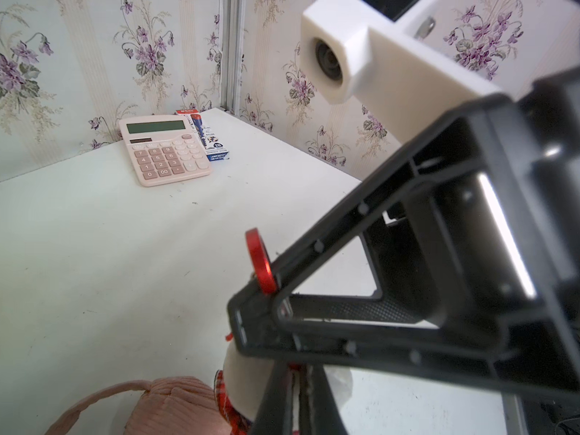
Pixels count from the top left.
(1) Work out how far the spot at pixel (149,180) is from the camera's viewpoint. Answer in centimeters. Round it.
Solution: 40 centimeters
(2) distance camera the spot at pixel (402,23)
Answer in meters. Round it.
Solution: 0.09 meters
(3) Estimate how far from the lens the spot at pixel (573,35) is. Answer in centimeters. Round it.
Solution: 38 centimeters
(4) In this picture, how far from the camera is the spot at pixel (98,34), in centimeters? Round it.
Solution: 41 centimeters
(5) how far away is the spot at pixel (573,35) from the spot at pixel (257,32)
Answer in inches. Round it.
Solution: 24 inches
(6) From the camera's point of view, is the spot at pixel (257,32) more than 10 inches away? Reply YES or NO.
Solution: YES
